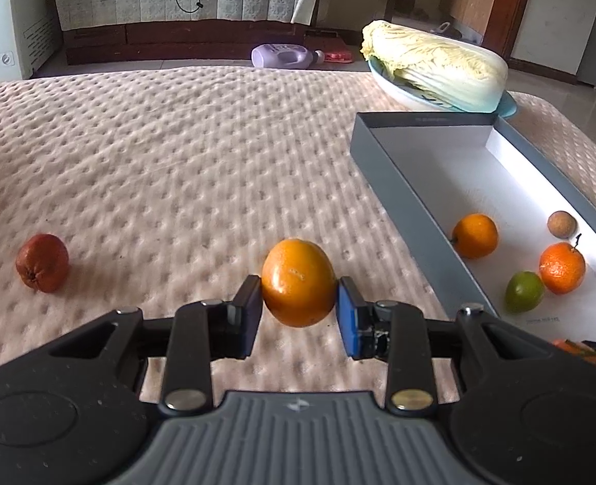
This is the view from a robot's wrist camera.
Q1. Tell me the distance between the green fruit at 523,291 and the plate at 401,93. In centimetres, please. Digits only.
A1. 25.5

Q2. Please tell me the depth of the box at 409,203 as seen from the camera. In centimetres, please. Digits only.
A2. 24.6

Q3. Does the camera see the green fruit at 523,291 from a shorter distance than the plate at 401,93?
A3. yes

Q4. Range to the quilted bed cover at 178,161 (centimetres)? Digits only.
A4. 30.0

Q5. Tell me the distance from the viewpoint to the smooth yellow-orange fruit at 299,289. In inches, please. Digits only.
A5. 5.5

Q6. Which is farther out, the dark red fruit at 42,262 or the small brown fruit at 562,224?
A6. small brown fruit

